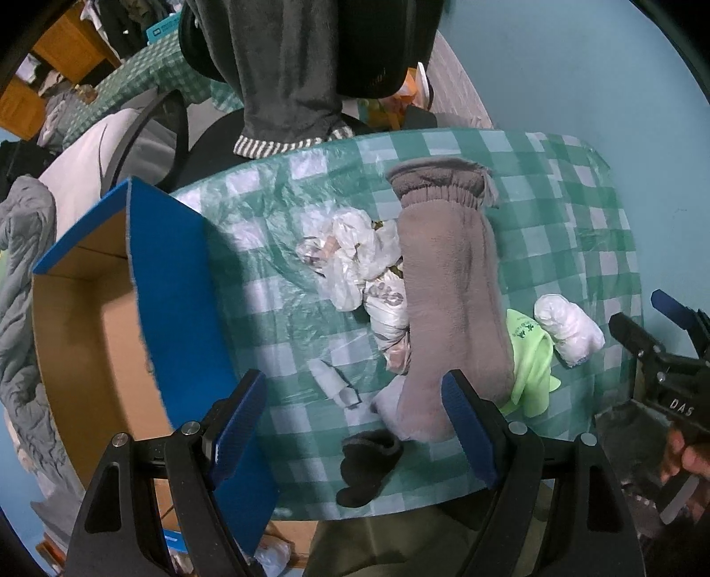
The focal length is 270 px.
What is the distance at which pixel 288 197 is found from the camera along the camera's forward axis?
0.242 meters

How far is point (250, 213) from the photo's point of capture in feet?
0.793

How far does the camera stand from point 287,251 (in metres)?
0.240

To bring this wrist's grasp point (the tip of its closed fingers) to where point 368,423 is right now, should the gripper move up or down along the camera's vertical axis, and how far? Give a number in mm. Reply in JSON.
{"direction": "down", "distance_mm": 79}

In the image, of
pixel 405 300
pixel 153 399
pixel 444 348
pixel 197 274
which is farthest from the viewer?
pixel 153 399

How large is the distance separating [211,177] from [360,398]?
27.3 cm

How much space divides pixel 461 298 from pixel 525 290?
119 millimetres

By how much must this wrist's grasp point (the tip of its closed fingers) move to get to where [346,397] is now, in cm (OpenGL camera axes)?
(-0.6, -4.9, -9.3)

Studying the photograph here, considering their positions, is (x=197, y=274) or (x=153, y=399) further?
(x=153, y=399)

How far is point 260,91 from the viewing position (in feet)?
1.319

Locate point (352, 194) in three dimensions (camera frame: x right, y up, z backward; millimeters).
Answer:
(-1, 98, -241)

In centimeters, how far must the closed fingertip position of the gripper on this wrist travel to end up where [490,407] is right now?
6.8

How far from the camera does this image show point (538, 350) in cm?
19.1

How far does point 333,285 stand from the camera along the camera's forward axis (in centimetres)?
21.0

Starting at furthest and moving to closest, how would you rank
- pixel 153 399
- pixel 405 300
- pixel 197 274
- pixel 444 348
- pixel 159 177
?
1. pixel 159 177
2. pixel 153 399
3. pixel 197 274
4. pixel 405 300
5. pixel 444 348

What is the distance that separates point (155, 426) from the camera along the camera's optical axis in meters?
0.236

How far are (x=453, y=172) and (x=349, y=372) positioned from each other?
7.16 inches

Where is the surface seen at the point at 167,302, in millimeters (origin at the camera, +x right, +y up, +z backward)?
(-132, -2, -161)

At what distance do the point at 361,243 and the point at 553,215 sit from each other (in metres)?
0.225

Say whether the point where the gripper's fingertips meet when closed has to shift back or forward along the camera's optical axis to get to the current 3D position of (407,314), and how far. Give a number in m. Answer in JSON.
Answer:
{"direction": "forward", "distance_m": 0.059}

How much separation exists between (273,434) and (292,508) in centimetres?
9.9

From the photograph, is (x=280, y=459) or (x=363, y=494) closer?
(x=363, y=494)

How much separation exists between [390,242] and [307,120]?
40.3cm

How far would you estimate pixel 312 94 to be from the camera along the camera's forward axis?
391 millimetres

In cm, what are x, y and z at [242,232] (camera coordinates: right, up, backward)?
(-10.7, 6.5, -24.2)

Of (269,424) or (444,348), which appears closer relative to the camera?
(444,348)

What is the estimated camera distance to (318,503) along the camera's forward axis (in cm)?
22.8
